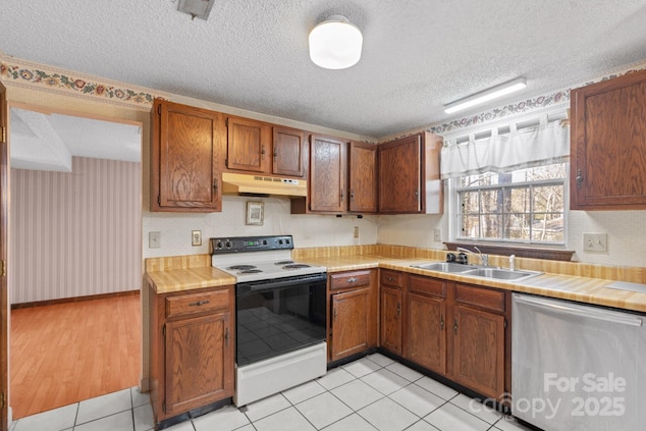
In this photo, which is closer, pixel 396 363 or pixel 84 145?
pixel 396 363

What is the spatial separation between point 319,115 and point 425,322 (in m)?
2.12

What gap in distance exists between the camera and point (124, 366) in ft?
9.23

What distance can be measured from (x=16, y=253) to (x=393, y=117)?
5.61 meters

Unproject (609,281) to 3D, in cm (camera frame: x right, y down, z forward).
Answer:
(190, 44, 207)

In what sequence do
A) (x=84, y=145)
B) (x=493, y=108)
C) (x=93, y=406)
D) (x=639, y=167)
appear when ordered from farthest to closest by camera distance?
(x=84, y=145), (x=493, y=108), (x=93, y=406), (x=639, y=167)

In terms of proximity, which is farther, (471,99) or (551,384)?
(471,99)

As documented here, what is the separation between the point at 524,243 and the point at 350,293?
1.52m

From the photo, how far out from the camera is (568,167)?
7.79ft

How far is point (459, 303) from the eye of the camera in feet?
7.66

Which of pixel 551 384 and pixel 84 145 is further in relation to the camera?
pixel 84 145

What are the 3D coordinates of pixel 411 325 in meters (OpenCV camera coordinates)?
(0.76, 0.95, 2.70)

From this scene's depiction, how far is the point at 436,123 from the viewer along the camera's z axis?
10.6 ft

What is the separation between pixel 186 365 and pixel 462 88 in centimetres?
277

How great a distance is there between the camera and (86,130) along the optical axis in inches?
142

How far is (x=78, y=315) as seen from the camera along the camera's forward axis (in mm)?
4269

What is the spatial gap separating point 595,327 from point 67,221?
6.30 m

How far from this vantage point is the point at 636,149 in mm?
1797

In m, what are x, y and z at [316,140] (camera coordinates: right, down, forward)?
(-0.06, -0.72, 3.00)

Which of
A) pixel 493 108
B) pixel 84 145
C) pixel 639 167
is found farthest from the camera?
pixel 84 145

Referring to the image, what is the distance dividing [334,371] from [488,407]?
3.83 ft

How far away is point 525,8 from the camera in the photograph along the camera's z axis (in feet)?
4.89

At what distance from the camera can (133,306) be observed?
477cm
